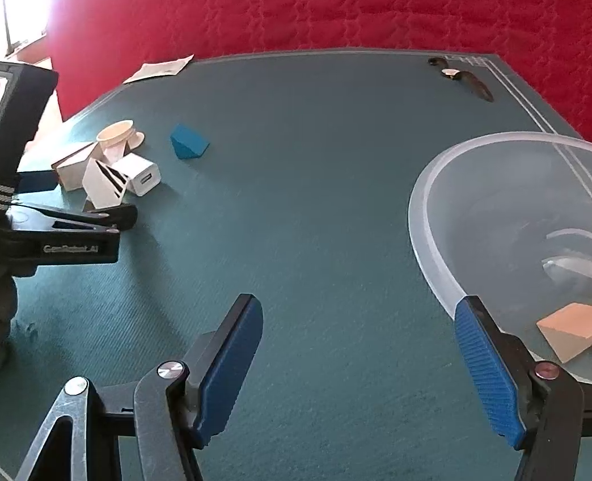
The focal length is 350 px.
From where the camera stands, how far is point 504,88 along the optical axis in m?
0.39

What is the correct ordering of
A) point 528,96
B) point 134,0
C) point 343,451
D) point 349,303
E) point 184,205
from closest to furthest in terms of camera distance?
1. point 343,451
2. point 349,303
3. point 184,205
4. point 528,96
5. point 134,0

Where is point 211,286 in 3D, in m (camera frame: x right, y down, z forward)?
(-0.051, 0.028, 0.205)

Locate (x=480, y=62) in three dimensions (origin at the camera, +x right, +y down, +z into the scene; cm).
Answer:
(31.3, -30.9, 48.9)

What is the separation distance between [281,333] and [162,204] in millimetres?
163

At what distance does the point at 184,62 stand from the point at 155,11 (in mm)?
176

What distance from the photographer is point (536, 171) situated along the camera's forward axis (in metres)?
0.22

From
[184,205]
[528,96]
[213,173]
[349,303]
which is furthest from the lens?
[528,96]

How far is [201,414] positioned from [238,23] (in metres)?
0.75

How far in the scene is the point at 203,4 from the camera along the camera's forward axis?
2.019 feet

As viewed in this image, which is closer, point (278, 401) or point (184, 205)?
point (278, 401)

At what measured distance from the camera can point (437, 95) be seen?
38.2 centimetres

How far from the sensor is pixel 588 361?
123 millimetres

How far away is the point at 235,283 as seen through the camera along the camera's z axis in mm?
203

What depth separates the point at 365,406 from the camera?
0.14 m

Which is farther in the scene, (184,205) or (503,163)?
(184,205)

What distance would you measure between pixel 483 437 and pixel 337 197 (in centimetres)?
18.7

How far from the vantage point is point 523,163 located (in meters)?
0.23

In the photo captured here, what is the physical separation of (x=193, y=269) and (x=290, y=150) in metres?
0.15

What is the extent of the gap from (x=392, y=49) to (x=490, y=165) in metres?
0.47

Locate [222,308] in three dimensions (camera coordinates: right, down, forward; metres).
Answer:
(-0.042, 0.038, 0.191)

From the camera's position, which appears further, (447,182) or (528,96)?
(528,96)

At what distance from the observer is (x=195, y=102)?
0.46 m
